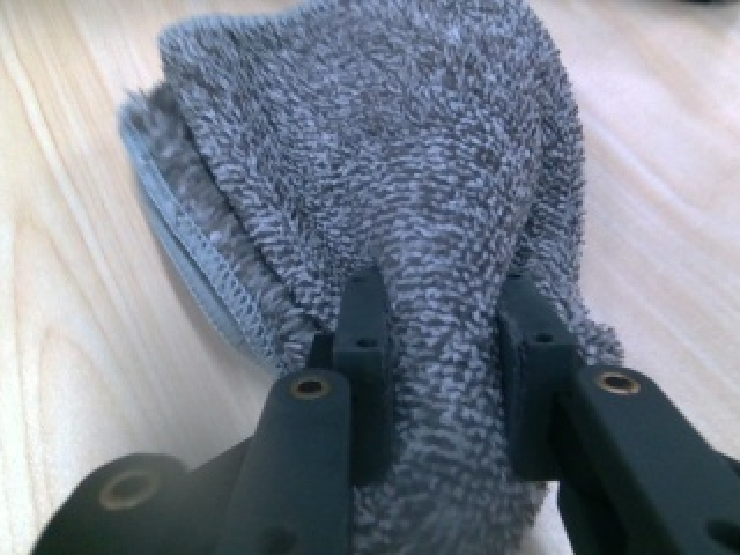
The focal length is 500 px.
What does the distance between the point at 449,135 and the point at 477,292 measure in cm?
3.6

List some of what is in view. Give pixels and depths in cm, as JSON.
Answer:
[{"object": "grey cloth", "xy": [396, 174], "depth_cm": 9.9}]

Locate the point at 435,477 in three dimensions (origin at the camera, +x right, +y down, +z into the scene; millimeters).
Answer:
(10, 29, 72)

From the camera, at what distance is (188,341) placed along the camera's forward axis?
5.04 inches

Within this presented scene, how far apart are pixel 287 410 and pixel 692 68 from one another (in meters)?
0.168

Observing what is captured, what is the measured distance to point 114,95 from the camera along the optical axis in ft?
0.565

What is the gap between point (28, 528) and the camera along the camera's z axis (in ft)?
0.365

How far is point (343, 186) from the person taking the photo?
0.339ft

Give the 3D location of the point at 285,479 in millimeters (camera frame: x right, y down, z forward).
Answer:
(-9, 21, 52)

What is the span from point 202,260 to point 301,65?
0.067 meters

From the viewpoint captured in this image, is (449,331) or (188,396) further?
(188,396)

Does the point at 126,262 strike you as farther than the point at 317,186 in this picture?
Yes

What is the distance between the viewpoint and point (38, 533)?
111 millimetres

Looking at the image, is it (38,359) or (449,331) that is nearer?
(449,331)

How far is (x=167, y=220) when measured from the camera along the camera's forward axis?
0.108 m

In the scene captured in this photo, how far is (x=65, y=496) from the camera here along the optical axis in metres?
0.113

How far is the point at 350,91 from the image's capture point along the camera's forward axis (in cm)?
12.6

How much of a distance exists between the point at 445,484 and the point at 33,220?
0.466ft
